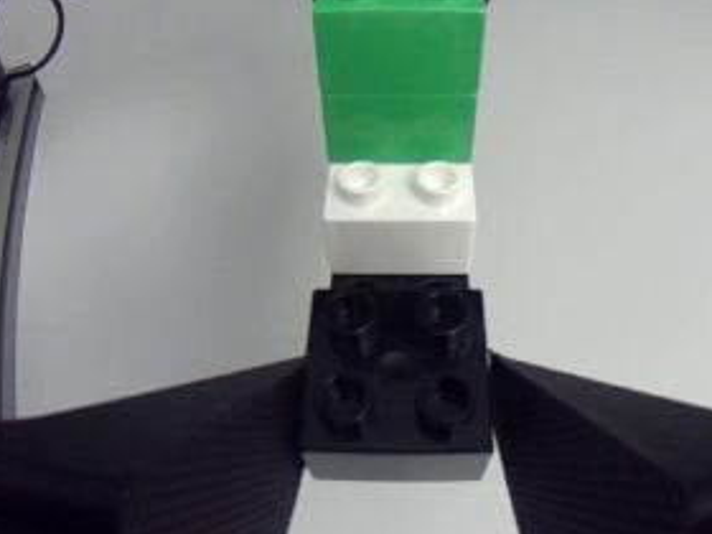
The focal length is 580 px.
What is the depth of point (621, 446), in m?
0.070
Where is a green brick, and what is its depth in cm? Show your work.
Position in the image: (397, 13)
Endpoints: (314, 15), (484, 15)
Span in the image = 484 - 314 = 170 px
Real span ≈ 3.0 cm
Depth = focal length · real span / span in the image = 580 · 3.0 / 170 = 10.2 cm
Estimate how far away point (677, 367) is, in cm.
29.6
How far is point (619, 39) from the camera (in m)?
0.505
